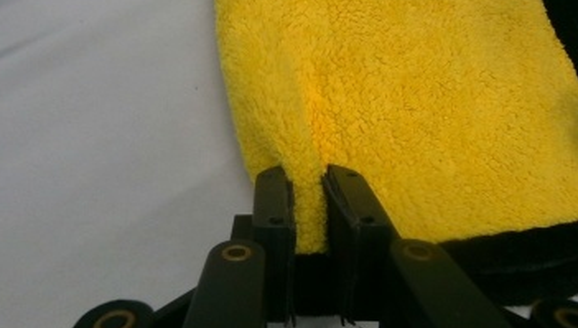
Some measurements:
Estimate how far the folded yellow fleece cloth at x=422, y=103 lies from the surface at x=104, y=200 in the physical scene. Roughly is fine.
Around 10 cm.
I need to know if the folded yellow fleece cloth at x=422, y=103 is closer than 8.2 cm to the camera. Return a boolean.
False
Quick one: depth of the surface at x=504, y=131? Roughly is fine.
It's about 11 cm away.
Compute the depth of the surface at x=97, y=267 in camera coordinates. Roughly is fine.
I'd estimate 10 cm.
